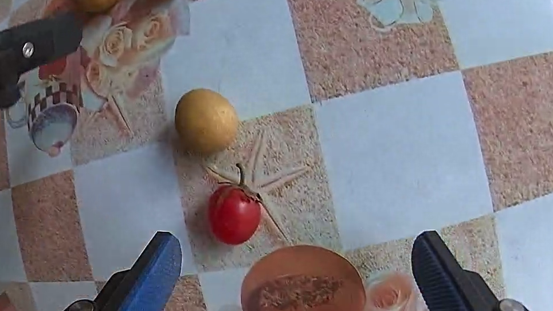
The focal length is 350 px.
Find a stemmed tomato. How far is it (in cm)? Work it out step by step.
Pixel: (234, 213)
Edges: (214, 236), (252, 190)
Span in the image = √((252 − 214)² + (236 − 190)²) = 60 px
True span ≈ 2.4 cm
Distance = focal length × true span / span in the image = 350 × 2.4 / 60 = 14.0 cm
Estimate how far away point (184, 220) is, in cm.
15.2
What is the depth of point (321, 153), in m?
0.145
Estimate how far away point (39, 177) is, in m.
0.169
